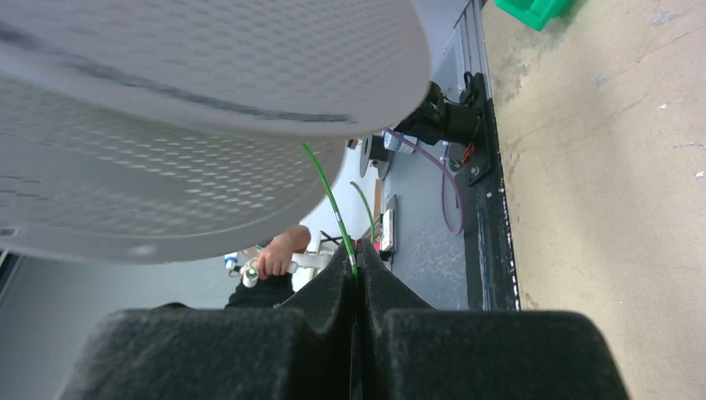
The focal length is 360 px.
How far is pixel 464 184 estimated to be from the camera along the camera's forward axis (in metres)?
0.63

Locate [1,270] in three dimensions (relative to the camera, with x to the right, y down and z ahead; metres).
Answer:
(-2.511, 0.450, 2.506)

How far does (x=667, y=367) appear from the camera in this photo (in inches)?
10.97

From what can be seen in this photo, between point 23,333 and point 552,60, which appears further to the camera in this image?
point 23,333

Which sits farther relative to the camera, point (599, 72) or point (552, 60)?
point (552, 60)

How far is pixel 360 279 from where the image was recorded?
0.324 feet

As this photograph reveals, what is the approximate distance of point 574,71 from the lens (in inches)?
16.48

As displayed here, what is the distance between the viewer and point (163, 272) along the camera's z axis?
9.078ft

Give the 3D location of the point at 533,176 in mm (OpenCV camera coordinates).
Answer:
(225, -39, 466)

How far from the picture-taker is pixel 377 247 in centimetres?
104.2

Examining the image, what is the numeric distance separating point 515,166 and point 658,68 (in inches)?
8.04

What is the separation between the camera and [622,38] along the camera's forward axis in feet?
1.18

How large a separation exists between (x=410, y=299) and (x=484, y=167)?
52.6 centimetres

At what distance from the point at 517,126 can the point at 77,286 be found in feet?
10.35

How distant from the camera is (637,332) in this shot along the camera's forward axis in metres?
0.30

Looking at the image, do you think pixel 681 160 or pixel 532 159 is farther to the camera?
pixel 532 159

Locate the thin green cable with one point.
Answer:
(330, 199)

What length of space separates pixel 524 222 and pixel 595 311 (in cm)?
14.7
